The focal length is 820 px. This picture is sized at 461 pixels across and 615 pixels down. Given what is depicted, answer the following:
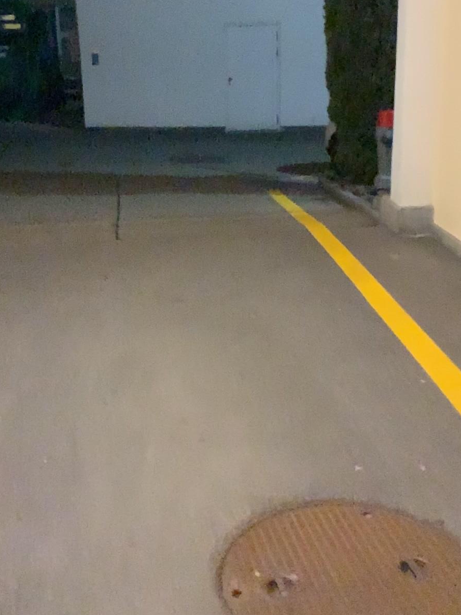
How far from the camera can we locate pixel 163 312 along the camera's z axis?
4.52 metres

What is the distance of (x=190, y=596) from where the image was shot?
2.32 meters

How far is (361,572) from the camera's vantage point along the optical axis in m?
2.41

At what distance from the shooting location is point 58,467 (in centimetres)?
298

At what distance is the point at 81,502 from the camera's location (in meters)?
2.76

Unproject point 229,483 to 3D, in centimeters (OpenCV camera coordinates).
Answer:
(0, 60, 288)

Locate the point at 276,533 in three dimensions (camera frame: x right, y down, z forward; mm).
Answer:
(139, 689, 2589)

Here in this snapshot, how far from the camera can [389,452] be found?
306 cm

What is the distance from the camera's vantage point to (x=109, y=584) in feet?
7.76

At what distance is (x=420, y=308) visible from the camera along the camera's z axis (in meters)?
4.50

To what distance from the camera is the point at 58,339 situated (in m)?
4.16

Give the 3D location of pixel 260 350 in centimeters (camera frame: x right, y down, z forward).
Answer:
(14, 21, 401)
